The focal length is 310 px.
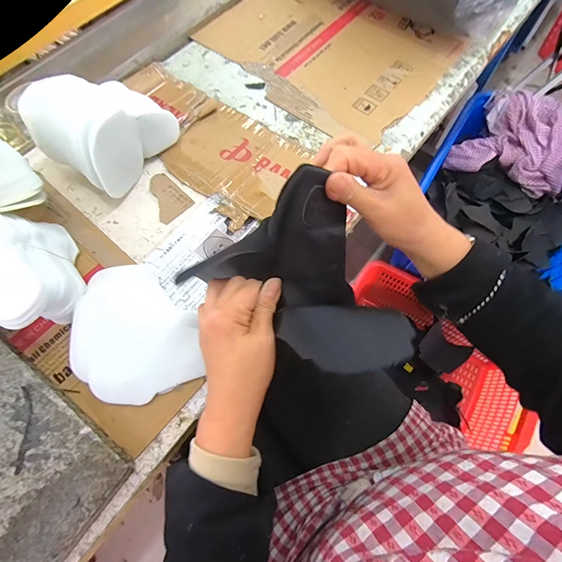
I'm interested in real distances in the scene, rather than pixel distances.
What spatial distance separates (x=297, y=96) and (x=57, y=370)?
1.972 feet

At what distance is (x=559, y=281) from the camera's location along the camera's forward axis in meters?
0.901

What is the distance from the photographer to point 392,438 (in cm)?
42.2

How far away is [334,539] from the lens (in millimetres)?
220

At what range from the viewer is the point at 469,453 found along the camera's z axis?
0.245 m

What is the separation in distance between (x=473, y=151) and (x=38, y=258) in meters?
1.254

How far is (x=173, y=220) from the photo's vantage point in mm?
494

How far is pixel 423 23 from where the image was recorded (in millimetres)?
635

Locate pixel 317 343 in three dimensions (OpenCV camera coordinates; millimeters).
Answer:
(29, 48, 241)

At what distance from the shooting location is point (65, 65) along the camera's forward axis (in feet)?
2.210

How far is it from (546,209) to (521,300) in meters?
0.957

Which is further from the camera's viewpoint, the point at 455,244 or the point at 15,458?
the point at 15,458

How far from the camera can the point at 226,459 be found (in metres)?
0.240

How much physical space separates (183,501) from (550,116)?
4.638 feet

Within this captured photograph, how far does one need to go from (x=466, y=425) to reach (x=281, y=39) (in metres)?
1.210

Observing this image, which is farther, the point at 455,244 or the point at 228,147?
the point at 228,147

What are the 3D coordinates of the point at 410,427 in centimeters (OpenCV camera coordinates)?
(18.1, 20.6, 43.5)

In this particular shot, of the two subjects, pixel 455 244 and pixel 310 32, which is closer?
pixel 455 244

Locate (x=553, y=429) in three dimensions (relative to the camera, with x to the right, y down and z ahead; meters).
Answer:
(0.265, 0.145, 0.303)

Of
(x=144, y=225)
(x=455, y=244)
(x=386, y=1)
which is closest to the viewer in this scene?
(x=455, y=244)

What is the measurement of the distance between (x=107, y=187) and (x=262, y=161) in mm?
244

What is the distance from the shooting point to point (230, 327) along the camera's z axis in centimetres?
25.6

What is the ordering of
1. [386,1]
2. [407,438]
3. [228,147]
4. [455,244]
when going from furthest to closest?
[386,1] → [228,147] → [407,438] → [455,244]
